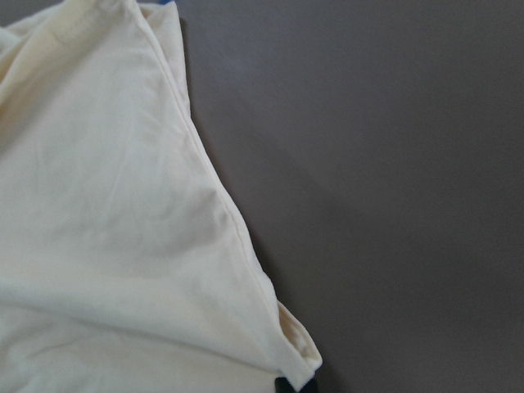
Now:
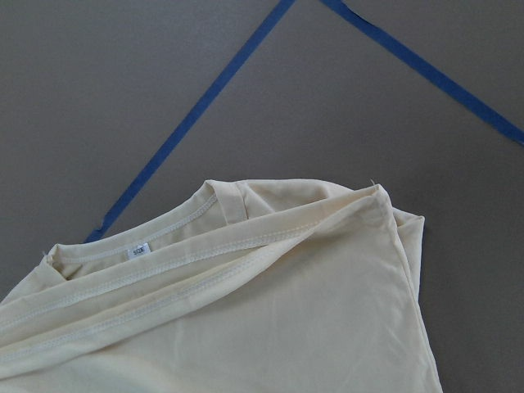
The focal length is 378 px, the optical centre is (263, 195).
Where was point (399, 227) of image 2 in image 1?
moved
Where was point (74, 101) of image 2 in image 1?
out of view
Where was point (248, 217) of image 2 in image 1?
moved
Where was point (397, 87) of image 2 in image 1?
out of view
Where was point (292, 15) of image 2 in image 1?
out of view
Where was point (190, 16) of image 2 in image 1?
out of view
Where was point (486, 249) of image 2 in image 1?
out of view
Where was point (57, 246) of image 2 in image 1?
out of view
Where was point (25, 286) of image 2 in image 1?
out of view
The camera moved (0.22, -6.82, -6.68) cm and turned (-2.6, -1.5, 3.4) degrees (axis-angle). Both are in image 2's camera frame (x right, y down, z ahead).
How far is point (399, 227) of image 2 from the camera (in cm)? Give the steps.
Same point in image 1: it moved, so can't triangulate
Estimated depth ≈ 27.3 cm
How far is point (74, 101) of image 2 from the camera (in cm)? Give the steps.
Same point in image 1: out of view, so can't triangulate
Estimated depth ≈ 33.5 cm
